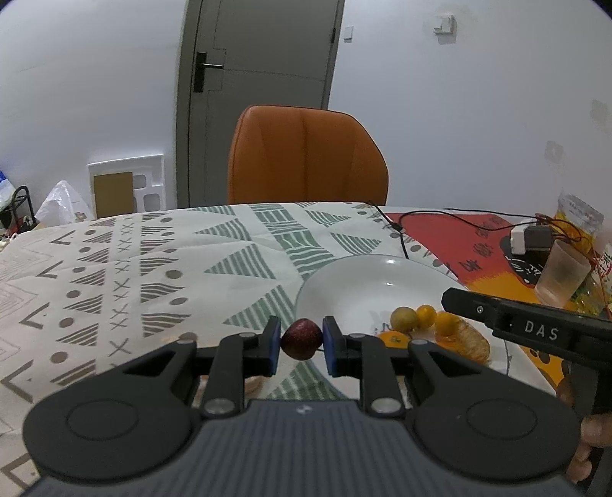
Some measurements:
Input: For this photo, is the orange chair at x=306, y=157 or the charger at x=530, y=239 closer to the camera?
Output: Going with the charger.
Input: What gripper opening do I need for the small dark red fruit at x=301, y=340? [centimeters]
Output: 1.7 cm or so.
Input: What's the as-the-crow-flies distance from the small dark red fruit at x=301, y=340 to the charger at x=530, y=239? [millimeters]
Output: Estimated: 597 mm.
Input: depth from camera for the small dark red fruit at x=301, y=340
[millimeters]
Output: About 126 mm from the camera.
